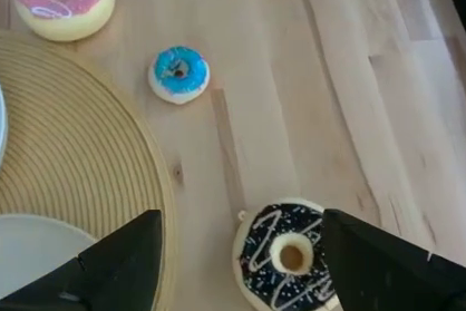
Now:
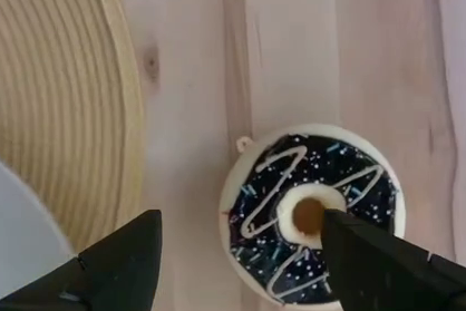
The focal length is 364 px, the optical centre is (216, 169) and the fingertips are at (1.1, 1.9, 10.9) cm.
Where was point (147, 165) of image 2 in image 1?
[182, 235]
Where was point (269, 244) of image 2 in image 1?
[267, 274]
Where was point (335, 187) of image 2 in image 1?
[302, 233]
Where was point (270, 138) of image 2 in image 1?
[258, 209]
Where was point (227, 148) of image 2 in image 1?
[232, 221]
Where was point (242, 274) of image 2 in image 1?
[252, 300]
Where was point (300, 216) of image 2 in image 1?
[284, 256]
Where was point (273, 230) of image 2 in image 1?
[268, 264]
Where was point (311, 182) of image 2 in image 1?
[287, 231]
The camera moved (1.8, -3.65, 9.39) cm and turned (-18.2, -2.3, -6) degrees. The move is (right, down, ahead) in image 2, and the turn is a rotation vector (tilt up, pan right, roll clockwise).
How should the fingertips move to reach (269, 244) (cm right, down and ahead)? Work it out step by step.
Same point in image 1: (267, 274)
Lens distortion: small
With the camera's turn undone = (267, 274) rotated by (18.2, 2.3, 6) degrees = (275, 161)
Parallax in y = 161 − 244 = -83 px
Pixels from centre = 161 − 169 = -8 px
Depth = (focal length × move down − pixels from centre × move ahead) / parallax = (364 × (-3.65) − (-8) × 9.39) / (-83) = (-1328.6 − (-75.12)) / (-83) = -1253.48 / (-83) = 15.1 cm
Right of the camera = (x − centre x) × depth / focal length = (269 − 216) × 15.1 / 364 = 2.2 cm
Down from the camera = (y − centre y) × depth / focal length = (244 − 169) × 15.1 / 364 = 3.1 cm
Offset = (right, down, depth) − fingertips = (2.2, 3.1, 15.1) − (1.1, 1.9, 10.9) = (1.1, 1.2, 4.2) cm
Between the fingers? no
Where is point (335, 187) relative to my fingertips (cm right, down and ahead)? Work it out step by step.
Same point in image 1: (302, 233)
Lens distortion: small
With the camera's turn undone = (302, 233) rotated by (18.2, 2.3, 6) degrees = (316, 126)
Parallax in y = 126 − 187 = -61 px
Pixels from centre = 126 − 169 = -43 px
Depth = (focal length × move down − pixels from centre × move ahead) / parallax = (364 × (-3.65) − (-43) × 9.39) / (-61) = (-1328.6 − (-403.77)) / (-61) = -924.83 / (-61) = 15.2 cm
Right of the camera = (x − centre x) × depth / focal length = (335 − 216) × 15.2 / 364 = 5.0 cm
Down from the camera = (y − centre y) × depth / focal length = (187 − 169) × 15.2 / 364 = 0.8 cm
Offset = (right, down, depth) − fingertips = (5.0, 0.8, 15.2) − (1.1, 1.9, 10.9) = (3.9, -1.1, 4.3) cm
Between the fingers? no
